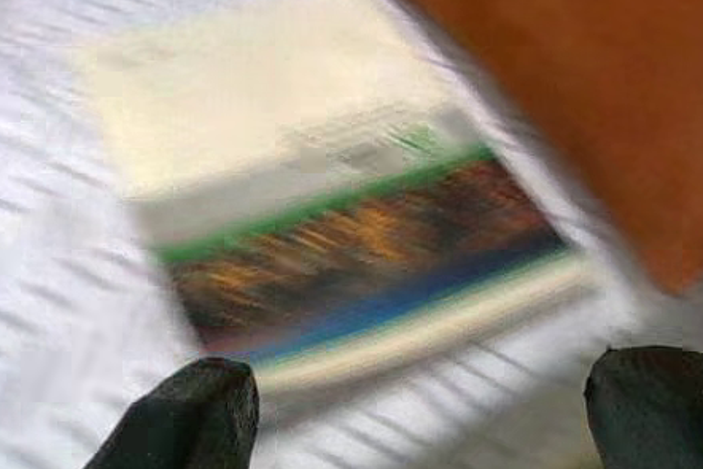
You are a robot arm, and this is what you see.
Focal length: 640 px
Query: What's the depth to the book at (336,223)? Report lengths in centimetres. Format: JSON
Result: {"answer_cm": 32.9}
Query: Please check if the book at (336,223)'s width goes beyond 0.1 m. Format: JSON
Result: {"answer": true}
